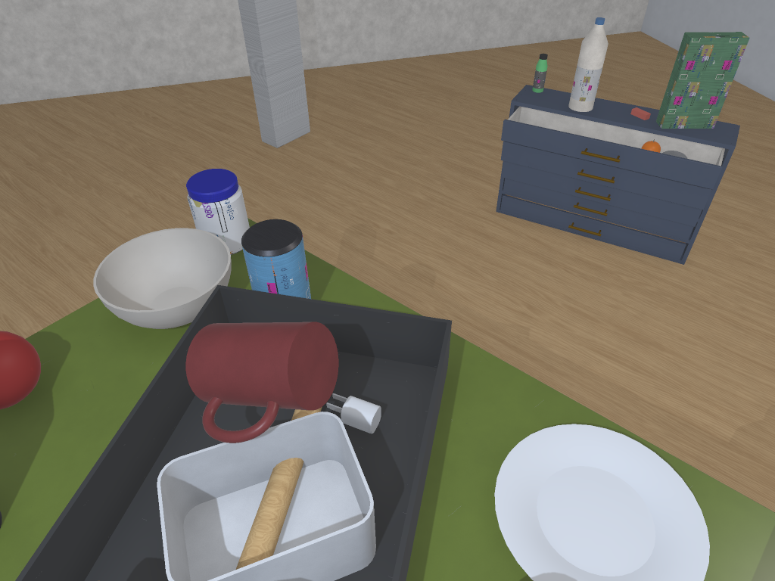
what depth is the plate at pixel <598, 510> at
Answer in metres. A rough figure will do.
0.50 metres.

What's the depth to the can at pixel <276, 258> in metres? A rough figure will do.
The camera is 0.60 metres from the can at pixel <276, 258>.

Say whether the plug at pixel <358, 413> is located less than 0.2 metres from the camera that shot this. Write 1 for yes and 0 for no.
0

